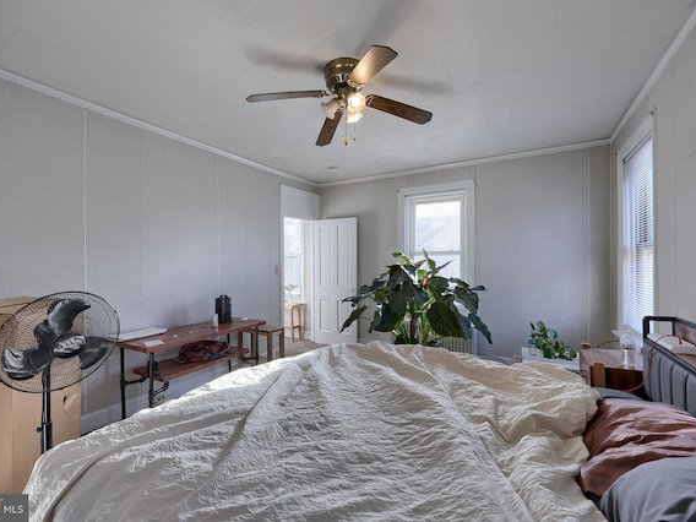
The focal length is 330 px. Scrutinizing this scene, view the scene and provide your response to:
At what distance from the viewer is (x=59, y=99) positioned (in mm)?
2319

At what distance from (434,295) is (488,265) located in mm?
1425

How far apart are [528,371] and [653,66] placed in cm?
215

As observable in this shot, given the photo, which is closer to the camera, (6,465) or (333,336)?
(6,465)

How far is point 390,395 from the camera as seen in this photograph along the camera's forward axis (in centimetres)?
138

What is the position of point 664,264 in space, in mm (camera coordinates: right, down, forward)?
(1995, 19, 2138)

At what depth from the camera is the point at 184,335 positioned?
2.76 metres

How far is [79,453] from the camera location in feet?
3.32

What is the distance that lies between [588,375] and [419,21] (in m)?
2.31

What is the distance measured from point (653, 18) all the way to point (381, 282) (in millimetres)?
2433

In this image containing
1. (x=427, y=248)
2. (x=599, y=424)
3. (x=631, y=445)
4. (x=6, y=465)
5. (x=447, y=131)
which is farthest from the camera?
(x=427, y=248)

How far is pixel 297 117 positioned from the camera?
2775 millimetres

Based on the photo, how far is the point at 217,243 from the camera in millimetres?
3571

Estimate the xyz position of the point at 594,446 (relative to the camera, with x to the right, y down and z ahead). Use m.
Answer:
(0.81, 0.61, 1.11)

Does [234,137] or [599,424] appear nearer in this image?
[599,424]

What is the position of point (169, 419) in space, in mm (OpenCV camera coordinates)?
(-666, 590, 1186)

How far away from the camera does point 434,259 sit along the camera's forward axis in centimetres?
444

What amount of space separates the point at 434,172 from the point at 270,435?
3.97 meters

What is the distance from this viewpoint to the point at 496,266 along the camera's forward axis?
3982 mm

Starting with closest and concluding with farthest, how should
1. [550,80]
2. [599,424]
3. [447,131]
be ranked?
[599,424], [550,80], [447,131]

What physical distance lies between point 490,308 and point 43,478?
4.04 metres

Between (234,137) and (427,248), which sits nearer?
(234,137)

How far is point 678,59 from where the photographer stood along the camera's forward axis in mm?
1931
